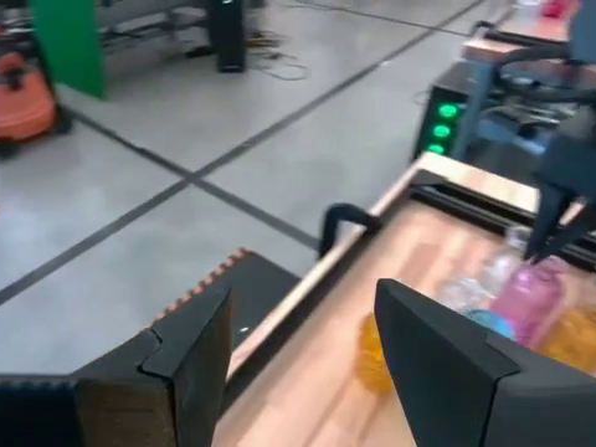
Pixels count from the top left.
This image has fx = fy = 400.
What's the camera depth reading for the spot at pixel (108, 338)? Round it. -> Roughly 147 cm
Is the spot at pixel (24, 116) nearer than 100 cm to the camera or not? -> No
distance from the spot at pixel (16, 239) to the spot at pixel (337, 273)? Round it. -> Roughly 186 cm
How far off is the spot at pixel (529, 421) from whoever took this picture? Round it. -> Roughly 5 cm
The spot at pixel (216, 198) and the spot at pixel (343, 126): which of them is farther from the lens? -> The spot at pixel (343, 126)
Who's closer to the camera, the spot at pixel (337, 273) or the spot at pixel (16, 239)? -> The spot at pixel (337, 273)
